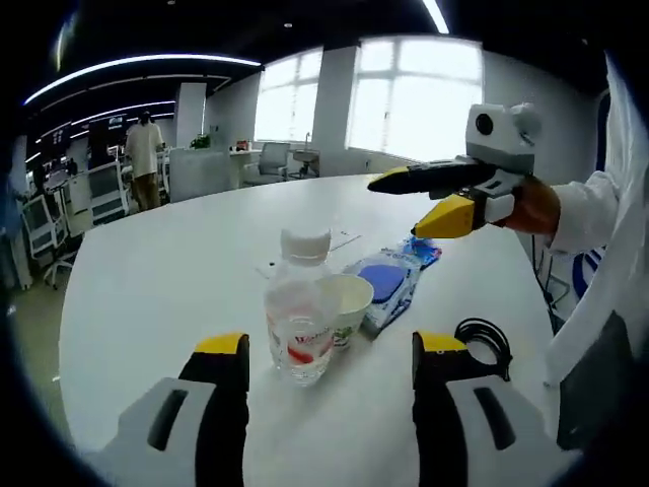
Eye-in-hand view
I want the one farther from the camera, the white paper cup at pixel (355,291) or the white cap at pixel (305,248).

The white paper cup is the more distant one.

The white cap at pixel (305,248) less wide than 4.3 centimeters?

yep

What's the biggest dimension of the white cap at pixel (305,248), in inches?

Roughly 1.2 inches at its longest.

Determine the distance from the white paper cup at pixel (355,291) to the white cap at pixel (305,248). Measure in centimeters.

Roughly 12.9 centimeters in a straight line.

